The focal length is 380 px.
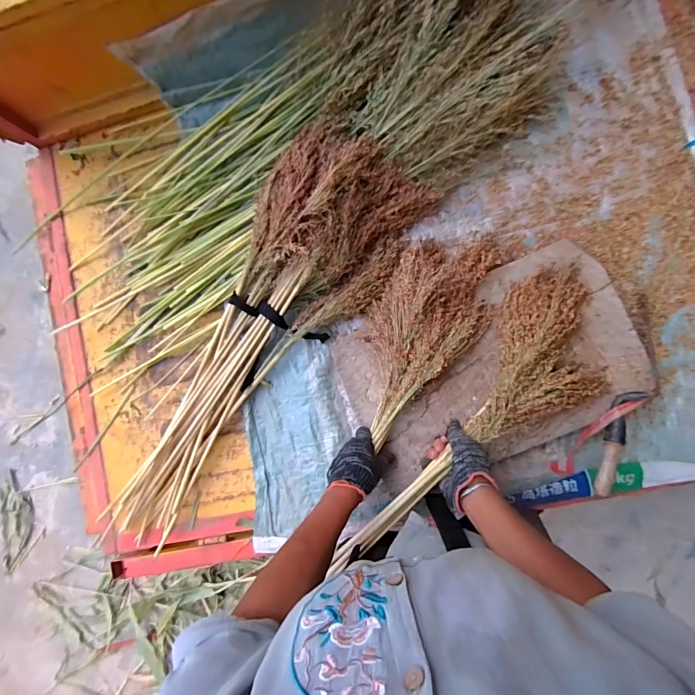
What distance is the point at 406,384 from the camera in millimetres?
612

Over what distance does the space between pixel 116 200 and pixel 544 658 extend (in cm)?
98.7

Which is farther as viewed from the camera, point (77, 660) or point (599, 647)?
point (77, 660)

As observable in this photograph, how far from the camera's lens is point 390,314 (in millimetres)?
660

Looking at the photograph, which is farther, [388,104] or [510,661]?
[388,104]

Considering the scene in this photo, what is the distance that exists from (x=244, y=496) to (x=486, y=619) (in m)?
0.591

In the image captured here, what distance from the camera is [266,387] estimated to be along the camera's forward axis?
29.25 inches

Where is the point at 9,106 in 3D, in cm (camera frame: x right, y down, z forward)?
(-69.4, -49.3, 78.9)

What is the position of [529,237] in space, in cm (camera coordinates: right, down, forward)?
(33.9, -20.6, 70.1)

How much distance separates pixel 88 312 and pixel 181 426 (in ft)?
1.134

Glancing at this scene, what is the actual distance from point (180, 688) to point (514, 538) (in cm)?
36.6

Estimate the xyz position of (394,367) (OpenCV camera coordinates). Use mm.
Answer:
(79, 34, 631)

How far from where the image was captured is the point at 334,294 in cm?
69.6

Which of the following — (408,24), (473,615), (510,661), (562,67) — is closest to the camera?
(510,661)

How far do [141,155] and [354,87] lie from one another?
0.497m

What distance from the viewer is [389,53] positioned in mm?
641

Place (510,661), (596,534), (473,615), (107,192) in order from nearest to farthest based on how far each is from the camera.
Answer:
(510,661) < (473,615) < (107,192) < (596,534)

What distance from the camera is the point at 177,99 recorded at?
0.774 metres

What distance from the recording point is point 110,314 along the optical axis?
821mm

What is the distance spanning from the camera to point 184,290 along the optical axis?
0.770 meters

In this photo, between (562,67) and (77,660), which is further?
(77,660)

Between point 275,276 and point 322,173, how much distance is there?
0.195 m

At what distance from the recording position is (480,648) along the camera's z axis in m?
0.241
